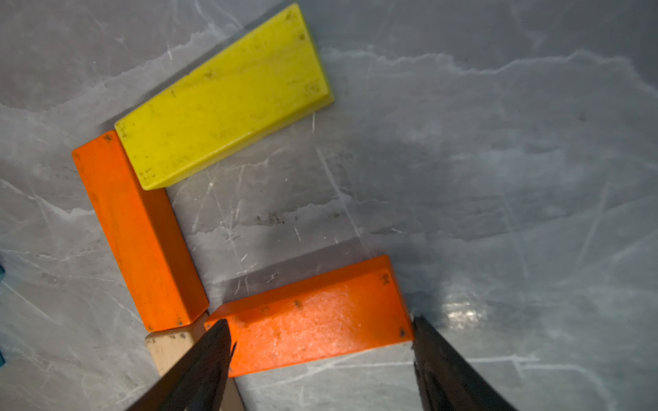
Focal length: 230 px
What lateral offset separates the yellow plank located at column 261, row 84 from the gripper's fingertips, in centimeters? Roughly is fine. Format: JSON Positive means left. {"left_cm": 2}
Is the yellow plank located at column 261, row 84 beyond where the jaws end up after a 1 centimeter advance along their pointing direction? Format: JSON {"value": true}
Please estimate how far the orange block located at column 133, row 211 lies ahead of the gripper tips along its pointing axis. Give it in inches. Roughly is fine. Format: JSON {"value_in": 1}
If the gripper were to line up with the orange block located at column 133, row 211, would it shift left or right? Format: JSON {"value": "left"}
